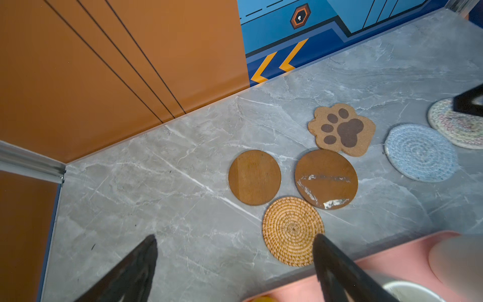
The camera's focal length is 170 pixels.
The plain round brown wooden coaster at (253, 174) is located 26.0 cm from the end effector's fingertips.
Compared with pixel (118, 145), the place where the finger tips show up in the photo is lower.
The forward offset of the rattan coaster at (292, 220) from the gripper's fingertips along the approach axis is 15.8 cm.
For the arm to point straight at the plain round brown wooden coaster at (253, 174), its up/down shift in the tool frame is 11.5 cm down.
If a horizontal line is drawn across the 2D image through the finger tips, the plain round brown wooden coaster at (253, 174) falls above it.
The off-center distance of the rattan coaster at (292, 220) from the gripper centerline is 10.7 cm to the right.
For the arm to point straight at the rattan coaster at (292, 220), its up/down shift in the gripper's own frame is 16.2 cm down.
